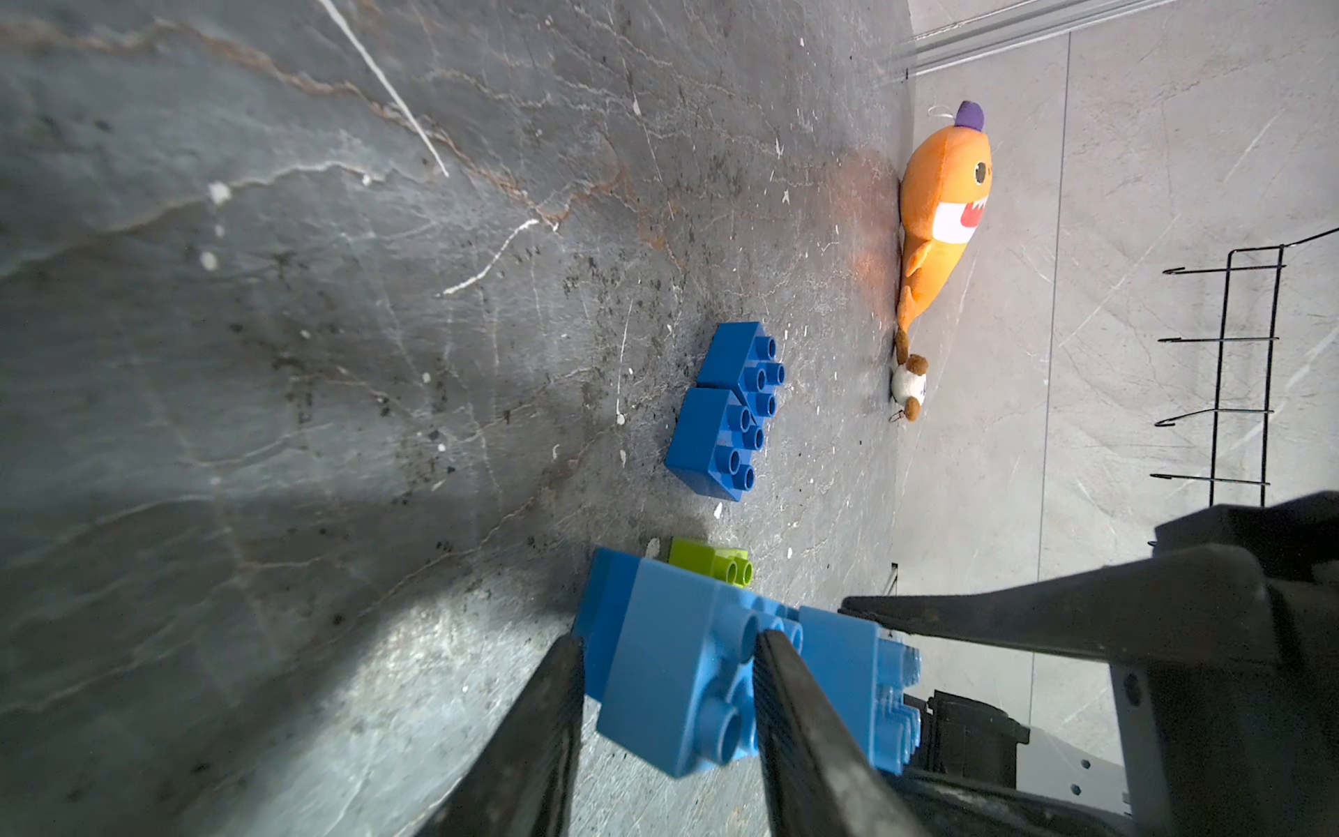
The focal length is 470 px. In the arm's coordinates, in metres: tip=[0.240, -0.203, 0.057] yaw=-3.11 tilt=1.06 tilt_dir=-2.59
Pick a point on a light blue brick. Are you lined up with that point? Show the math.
Light blue brick: pixel (674, 687)
Spot straight below the gripper: (667, 665)
Offset right in the image ≈ -0.005 m
Offset up in the image ≈ 0.000 m
Image right, in the arm's axes = (cos(yaw), sin(yaw)) = (cos(-3.11), sin(-3.11)) = (-1.000, -0.032)
Image up, in the arm's axes = (-sin(yaw), cos(yaw)) = (0.032, -1.000)
Move = offset right × image right + offset up × image up = -0.005 × (-1.000, -0.032) + 0.000 × (0.032, -1.000) = (0.005, 0.000) m
Target = tip + move = (0.240, -0.203) + (0.005, 0.000) = (0.245, -0.203) m
Length of the move = √(0.005² + 0.000²) = 0.005 m
Lined up (within 0.02 m)? 0.005 < 0.02, so yes
